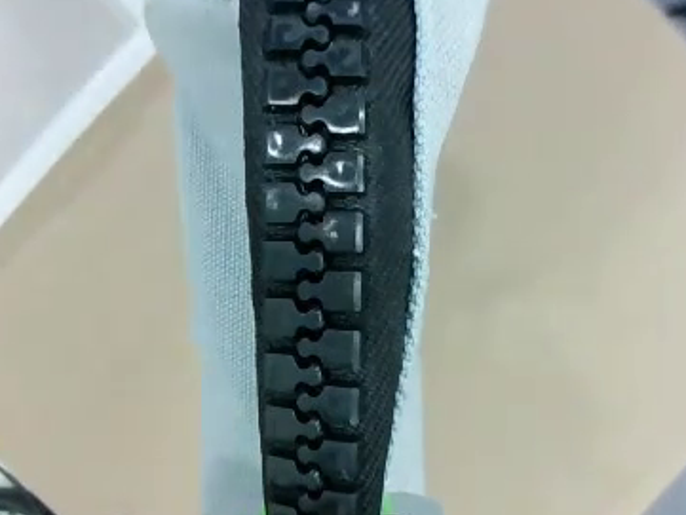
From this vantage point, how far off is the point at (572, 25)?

Approx. 472 millimetres

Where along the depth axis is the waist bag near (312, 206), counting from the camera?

Approx. 82 millimetres

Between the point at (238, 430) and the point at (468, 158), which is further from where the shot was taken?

The point at (468, 158)

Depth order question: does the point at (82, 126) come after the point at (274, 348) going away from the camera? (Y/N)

Y

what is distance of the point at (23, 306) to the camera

Approx. 461 millimetres

